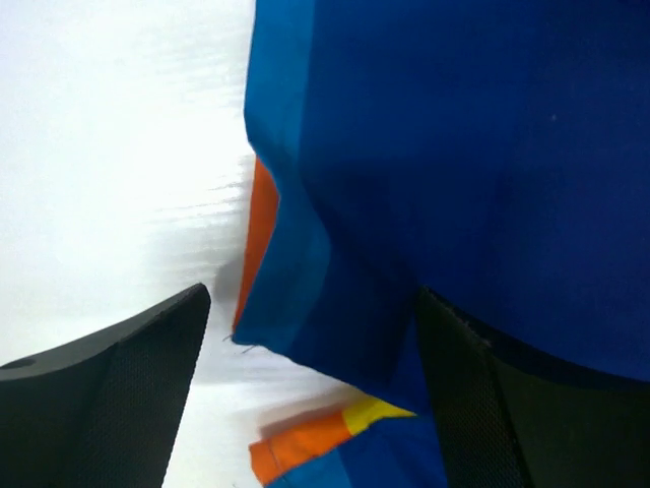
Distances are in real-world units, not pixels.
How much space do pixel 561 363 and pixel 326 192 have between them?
0.089 meters

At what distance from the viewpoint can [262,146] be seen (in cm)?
14.1

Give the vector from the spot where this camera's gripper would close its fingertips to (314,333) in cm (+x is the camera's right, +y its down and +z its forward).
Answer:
(0.2, 1.6, 0.3)

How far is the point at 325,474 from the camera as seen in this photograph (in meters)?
0.165

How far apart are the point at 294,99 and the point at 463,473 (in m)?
0.123

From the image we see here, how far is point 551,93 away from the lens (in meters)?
0.130

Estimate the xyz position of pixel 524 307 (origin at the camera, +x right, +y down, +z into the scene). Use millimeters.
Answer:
(75, 22, 148)

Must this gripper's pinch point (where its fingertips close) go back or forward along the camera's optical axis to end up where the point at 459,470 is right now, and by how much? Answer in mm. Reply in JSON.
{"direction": "back", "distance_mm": 48}

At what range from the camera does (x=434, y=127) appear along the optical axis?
135 mm

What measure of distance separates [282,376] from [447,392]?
81mm

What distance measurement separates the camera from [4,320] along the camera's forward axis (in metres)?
0.175

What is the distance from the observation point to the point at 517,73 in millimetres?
130

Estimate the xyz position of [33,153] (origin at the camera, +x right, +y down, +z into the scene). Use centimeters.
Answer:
(-11.5, -3.7, 15.6)

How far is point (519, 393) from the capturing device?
70 mm

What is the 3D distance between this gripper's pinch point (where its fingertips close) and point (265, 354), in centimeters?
4.0

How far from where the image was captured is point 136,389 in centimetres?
9.5

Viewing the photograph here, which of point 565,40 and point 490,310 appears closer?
point 565,40

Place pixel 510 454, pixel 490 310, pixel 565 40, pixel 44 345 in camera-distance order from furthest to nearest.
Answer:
pixel 44 345
pixel 490 310
pixel 565 40
pixel 510 454

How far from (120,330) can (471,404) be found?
0.087 metres

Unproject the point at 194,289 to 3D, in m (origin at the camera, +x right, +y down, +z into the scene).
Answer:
(-0.046, 0.015, 0.140)

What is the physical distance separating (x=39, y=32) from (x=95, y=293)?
0.101 metres

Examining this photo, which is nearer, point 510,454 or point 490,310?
point 510,454

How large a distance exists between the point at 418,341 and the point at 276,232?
0.214ft

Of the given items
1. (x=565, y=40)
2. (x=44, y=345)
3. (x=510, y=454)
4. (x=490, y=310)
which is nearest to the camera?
(x=510, y=454)

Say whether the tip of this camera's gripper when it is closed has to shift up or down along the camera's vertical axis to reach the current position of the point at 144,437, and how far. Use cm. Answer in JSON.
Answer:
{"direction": "down", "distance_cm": 3.1}

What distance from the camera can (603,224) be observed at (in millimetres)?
138
